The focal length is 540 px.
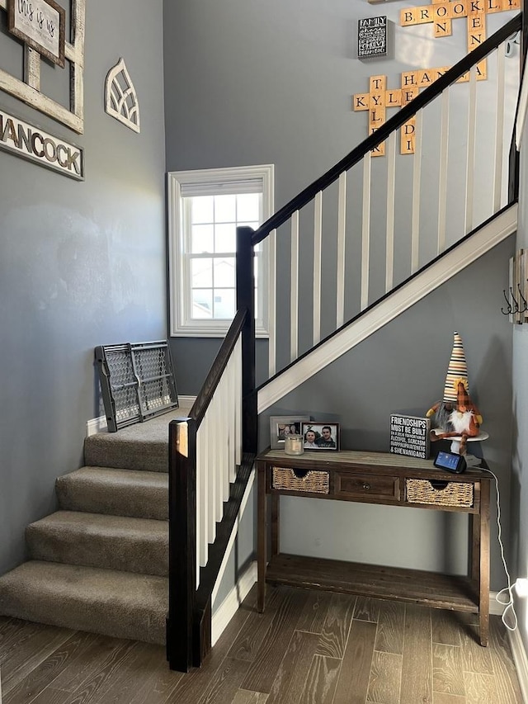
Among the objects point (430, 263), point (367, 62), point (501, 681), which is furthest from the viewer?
point (367, 62)

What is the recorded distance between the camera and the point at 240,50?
4188 mm

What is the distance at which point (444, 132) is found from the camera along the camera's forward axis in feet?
8.49

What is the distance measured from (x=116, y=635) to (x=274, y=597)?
33.6 inches

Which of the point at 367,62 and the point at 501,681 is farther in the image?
the point at 367,62

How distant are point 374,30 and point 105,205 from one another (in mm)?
2323

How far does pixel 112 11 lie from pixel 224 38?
36.1 inches

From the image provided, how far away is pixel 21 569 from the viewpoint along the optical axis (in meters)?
2.79

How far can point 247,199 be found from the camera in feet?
14.2

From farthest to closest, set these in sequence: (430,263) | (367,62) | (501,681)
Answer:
(367,62) > (430,263) > (501,681)

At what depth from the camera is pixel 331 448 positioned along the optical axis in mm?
2777

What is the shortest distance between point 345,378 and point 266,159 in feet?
7.03

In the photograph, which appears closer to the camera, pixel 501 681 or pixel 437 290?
pixel 501 681

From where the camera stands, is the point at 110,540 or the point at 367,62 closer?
the point at 110,540

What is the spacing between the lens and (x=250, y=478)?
2951 mm

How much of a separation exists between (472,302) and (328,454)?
1039 mm

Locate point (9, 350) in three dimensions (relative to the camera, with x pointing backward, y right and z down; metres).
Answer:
(-2.78, -1.32, -0.01)

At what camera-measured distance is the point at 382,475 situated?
2523 millimetres

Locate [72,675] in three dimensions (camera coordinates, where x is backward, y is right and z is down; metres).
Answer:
(-2.22, -0.79, 1.34)

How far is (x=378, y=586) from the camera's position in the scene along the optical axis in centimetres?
262

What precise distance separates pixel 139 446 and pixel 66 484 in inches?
18.0

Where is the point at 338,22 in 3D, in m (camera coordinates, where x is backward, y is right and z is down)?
(-3.98, 0.55, -2.44)

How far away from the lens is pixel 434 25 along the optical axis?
380 centimetres
